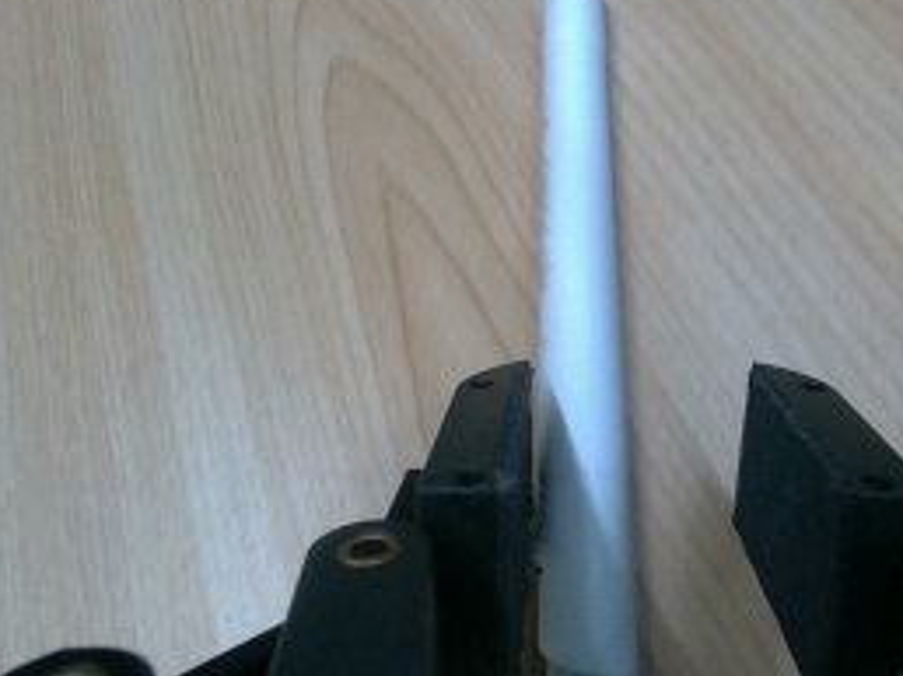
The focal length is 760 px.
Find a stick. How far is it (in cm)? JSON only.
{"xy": [586, 415], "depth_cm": 11.5}
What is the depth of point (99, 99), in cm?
16.0
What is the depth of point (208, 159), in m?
0.150
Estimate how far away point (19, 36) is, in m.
0.171
